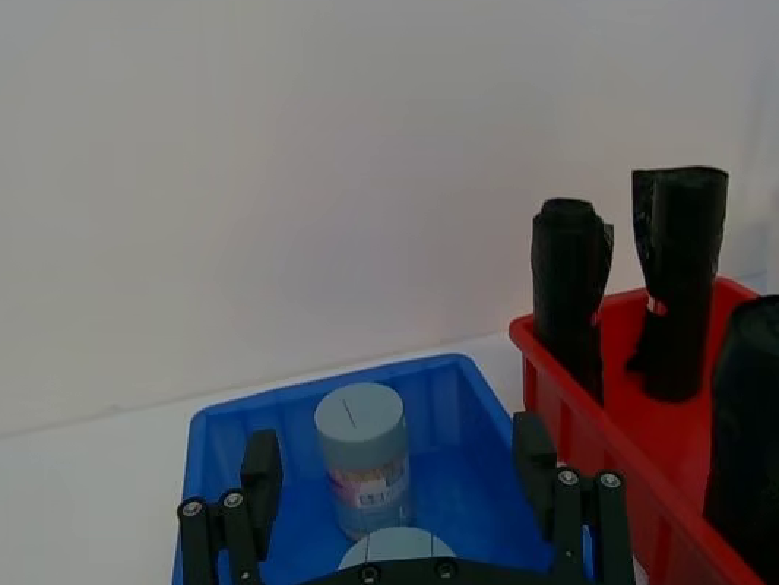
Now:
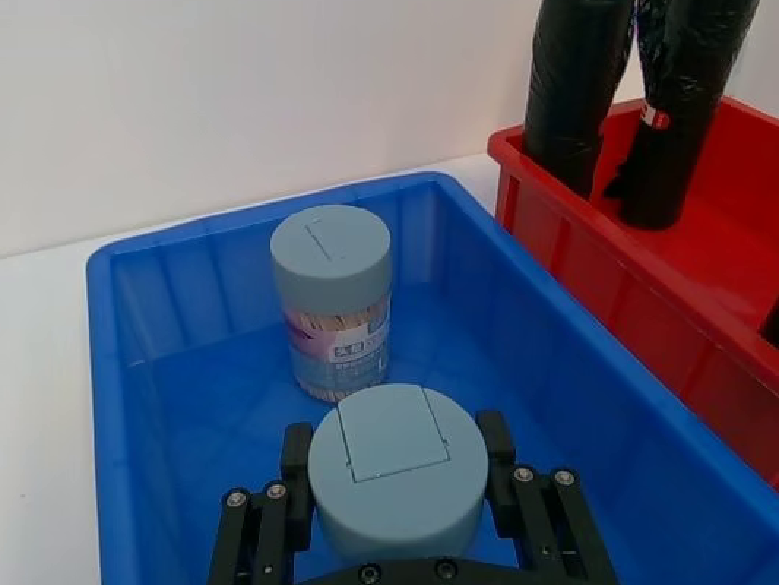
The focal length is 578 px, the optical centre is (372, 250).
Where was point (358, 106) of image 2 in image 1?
[413, 291]
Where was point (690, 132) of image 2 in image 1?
[688, 319]
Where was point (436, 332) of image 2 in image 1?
[459, 490]
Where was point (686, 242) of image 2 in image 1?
[707, 416]
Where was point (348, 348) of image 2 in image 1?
[371, 497]
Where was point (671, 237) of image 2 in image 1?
[692, 411]
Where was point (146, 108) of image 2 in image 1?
[247, 298]
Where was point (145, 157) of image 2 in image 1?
[244, 333]
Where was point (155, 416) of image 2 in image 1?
hidden
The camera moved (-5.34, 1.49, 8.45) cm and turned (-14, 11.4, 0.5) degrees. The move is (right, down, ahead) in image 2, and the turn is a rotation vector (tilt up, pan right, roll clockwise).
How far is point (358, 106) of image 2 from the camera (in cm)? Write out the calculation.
In image 1: (413, 291)
Lens distortion: small
With the camera's turn undone = (413, 291) rotated by (14, -11.4, -0.5) degrees = (296, 148)
Parallax in x = 296 - 358 = -62 px
Pixels from centre = 296 - 372 = -76 px
Depth = (focal length * move right - pixels from centre * move ahead) / parallax = (578 * (-5.34) - (-76) * 8.45) / (-62) = (-3086.52 - (-642.2)) / (-62) = -2444.32 / (-62) = 39.4 cm
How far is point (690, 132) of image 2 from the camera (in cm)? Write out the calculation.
In image 1: (688, 319)
Lens distortion: small
With the camera's turn undone = (688, 319) rotated by (14, -11.4, -0.5) degrees = (552, 175)
Parallax in x = 552 - 690 = -138 px
Pixels from centre = 552 - 372 = 180 px
Depth = (focal length * move right - pixels from centre * move ahead) / parallax = (578 * (-5.34) - 180 * 8.45) / (-138) = (-3086.52 - 1521) / (-138) = -4607.52 / (-138) = 33.4 cm
